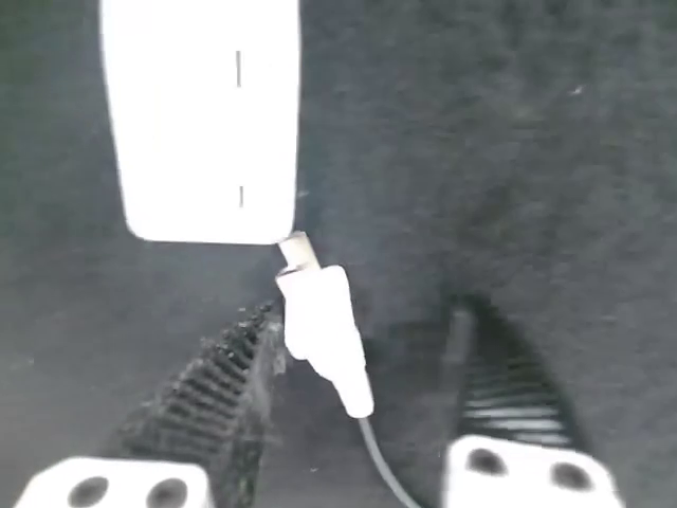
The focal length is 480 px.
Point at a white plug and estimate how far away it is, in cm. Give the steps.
Position in the image: (318, 323)
Endpoints: (285, 335), (355, 319)
Size in pixels = √((355 - 285)² + (335 - 319)²) = 72 px
Physical size ≈ 1.8 cm
Depth = focal length × physical size / size in pixels = 480 × 1.8 / 72 = 12.0 cm
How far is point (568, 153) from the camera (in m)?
0.10
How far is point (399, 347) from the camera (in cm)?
12.8
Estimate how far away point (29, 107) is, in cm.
9.6
